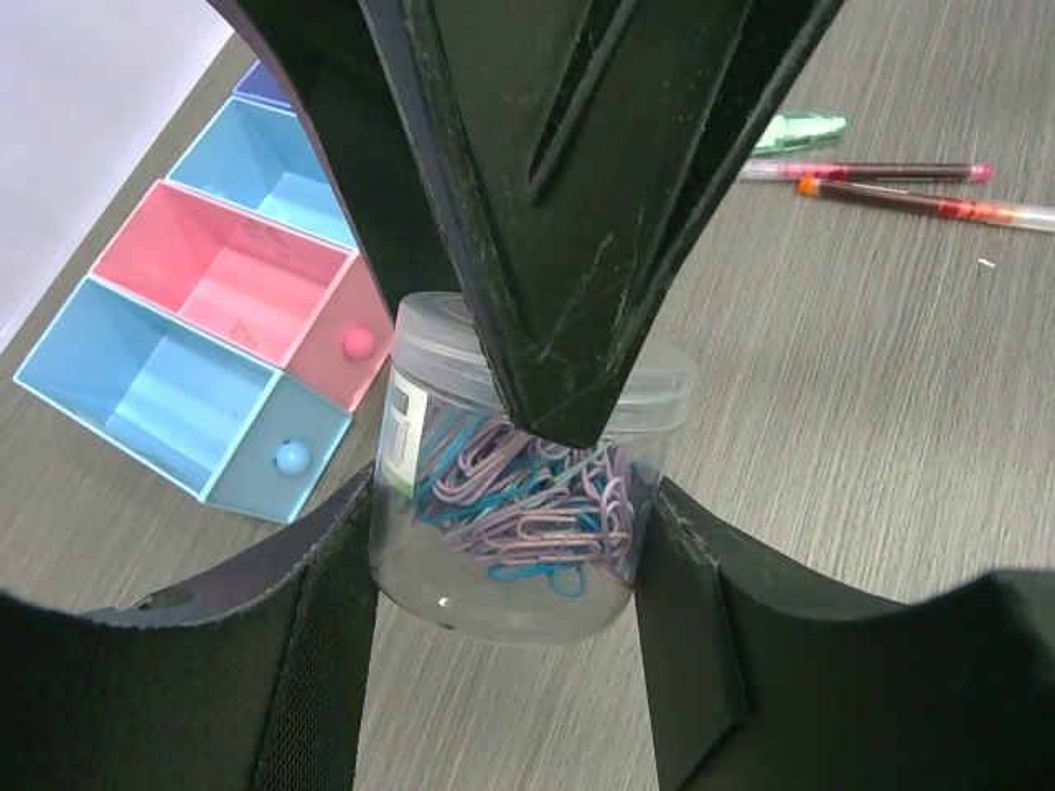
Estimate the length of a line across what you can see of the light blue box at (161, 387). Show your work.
Actual size ≈ 18.2 cm
Edges: (54, 321), (315, 482)
Size in pixels = √((315 - 54)² + (482 - 321)²) = 307 px
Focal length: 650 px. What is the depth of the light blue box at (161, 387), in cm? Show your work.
Distance = focal length · actual size / size in pixels = 650 · 18.2 / 307 = 38.5 cm
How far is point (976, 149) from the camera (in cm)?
37.9
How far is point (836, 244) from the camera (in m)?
0.37
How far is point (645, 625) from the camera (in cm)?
12.4
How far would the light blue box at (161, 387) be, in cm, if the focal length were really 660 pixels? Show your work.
Distance = focal length · actual size / size in pixels = 660 · 18.2 / 307 = 39.1 cm
